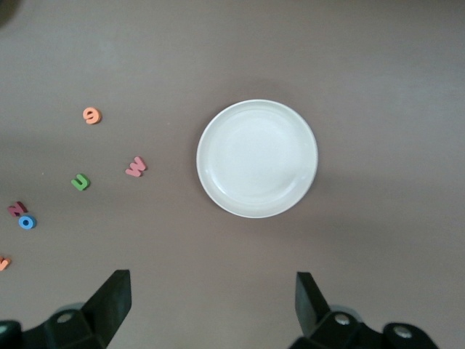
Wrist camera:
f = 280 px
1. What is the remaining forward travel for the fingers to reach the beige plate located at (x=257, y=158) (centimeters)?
approx. 32.6 cm
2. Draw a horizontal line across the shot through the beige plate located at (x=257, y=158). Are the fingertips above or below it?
below
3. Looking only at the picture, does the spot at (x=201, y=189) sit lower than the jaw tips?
no
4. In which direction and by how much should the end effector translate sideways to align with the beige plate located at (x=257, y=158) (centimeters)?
right by 5.4 cm
